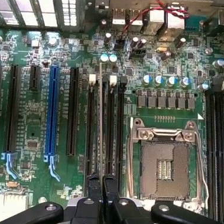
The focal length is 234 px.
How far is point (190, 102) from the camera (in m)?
0.237
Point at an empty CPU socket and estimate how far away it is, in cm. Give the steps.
Position in the image: (166, 167)
Edge pixels: (141, 170), (188, 171)
Span in the image = √((188 - 141)² + (171 - 170)²) = 47 px
Real span ≈ 4.8 cm
Distance = focal length · real span / span in the image = 234 · 4.8 / 47 = 23.9 cm
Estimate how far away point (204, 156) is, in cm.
23.6
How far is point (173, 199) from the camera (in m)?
0.228
